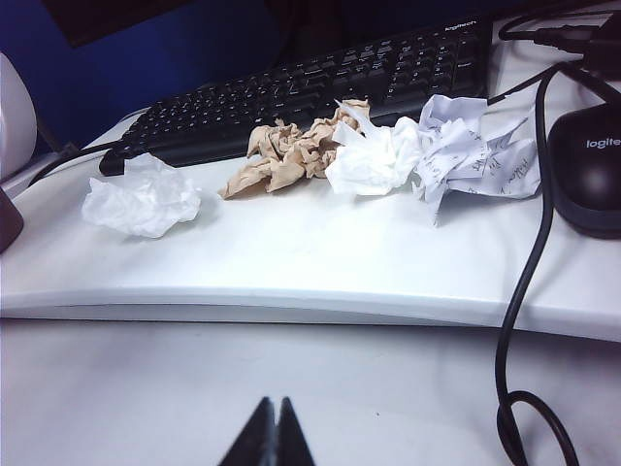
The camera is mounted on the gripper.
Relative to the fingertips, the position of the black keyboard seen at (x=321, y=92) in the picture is higher.
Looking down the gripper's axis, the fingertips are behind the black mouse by 12.8 centimeters.
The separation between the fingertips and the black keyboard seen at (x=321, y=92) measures 37.3 centimeters.
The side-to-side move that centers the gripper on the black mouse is 12.9 centimeters right.
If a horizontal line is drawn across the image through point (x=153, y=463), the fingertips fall above it.
